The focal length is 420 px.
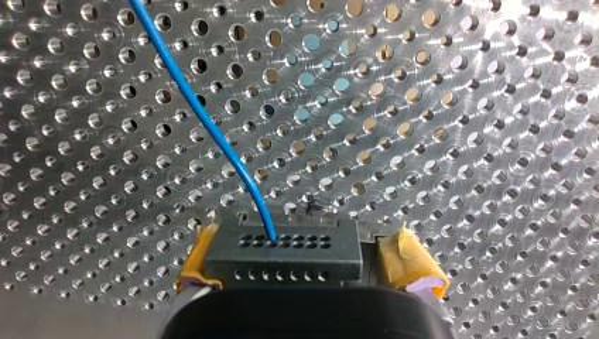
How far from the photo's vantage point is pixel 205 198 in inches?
10.60

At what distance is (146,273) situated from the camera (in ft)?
0.963

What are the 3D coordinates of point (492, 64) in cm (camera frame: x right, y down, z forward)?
(10.3, -6.3, 23.0)

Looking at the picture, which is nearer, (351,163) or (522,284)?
(351,163)

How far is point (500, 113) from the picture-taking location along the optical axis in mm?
240

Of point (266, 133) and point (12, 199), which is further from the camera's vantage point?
point (12, 199)

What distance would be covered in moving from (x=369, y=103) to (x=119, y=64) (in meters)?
0.143

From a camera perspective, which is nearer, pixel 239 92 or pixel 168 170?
pixel 239 92

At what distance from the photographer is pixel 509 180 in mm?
254

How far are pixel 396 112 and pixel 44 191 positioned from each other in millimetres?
225

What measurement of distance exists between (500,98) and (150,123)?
0.201 meters

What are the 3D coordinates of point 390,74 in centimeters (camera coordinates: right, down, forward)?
(4.9, -5.9, 23.5)

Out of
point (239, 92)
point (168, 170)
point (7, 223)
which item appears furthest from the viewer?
point (7, 223)

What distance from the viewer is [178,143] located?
0.841 ft

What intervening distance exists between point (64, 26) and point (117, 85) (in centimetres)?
4.0

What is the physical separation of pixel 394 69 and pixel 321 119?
49 mm

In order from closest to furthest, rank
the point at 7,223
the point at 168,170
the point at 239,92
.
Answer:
the point at 239,92 → the point at 168,170 → the point at 7,223

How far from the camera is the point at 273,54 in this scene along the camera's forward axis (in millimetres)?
234

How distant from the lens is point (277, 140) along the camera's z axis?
0.828 feet

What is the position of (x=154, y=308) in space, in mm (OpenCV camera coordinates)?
(-105, 91, 305)

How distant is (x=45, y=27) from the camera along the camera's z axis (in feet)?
0.769

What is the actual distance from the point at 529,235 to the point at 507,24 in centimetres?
12.9

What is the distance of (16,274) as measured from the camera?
0.982 ft
